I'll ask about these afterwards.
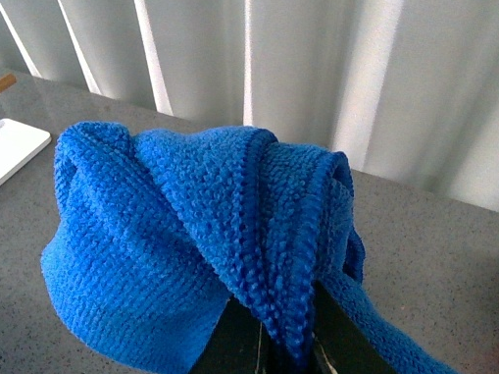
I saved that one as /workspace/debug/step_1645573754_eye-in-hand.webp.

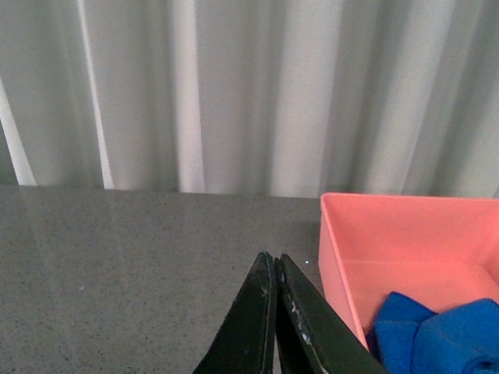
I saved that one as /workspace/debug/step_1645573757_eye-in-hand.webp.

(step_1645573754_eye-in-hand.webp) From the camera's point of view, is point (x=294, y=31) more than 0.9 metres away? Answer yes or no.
no
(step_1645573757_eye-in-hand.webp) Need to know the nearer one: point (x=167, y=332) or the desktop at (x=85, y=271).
Should be point (x=167, y=332).
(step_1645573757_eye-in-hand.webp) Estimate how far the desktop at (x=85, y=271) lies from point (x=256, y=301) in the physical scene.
It comes to 0.495 metres.
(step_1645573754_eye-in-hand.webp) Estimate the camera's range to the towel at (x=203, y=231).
Approximately 0.082 metres.
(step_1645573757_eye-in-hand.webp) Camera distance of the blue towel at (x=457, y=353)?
Maybe 0.340 metres.
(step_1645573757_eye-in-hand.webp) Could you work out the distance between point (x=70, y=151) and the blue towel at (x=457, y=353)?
It comes to 0.652 metres.
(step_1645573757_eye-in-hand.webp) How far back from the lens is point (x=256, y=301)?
0.079 metres from the camera.
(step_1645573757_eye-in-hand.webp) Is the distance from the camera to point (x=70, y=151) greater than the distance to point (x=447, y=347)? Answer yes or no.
yes
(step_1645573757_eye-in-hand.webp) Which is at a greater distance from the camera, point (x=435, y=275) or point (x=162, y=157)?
Point (x=162, y=157), I'd say.
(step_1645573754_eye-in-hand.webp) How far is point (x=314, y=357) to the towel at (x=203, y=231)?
roughly 0.032 metres
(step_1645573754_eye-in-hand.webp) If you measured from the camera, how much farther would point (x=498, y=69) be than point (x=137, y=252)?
That's about 0.326 metres.
